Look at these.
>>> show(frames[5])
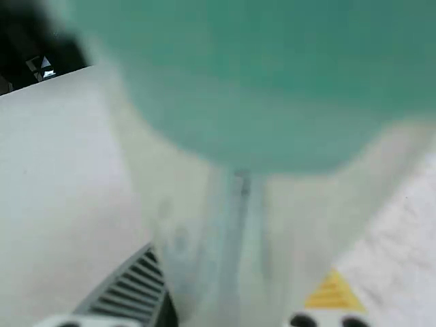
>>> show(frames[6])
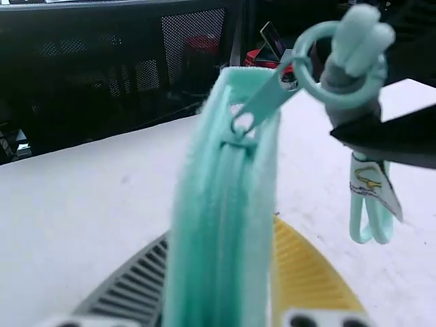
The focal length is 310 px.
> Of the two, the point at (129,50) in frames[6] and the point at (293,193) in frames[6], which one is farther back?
The farther one is the point at (129,50) in frames[6].
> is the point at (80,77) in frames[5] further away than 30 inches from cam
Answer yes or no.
No.
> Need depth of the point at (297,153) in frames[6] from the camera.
17.1 inches, roughly.
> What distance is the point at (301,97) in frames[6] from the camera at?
I'd estimate 22.5 inches.
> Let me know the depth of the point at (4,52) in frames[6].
Somewhere near 17.0 inches.
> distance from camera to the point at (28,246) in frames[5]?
9.5 inches.
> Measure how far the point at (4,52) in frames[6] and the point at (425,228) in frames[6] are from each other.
I'd say 22.6 inches.
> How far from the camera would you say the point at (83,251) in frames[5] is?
Around 9.2 inches.
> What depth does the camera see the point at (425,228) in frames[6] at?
Roughly 12.7 inches from the viewpoint.
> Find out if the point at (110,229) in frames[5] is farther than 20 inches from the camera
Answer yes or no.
No.
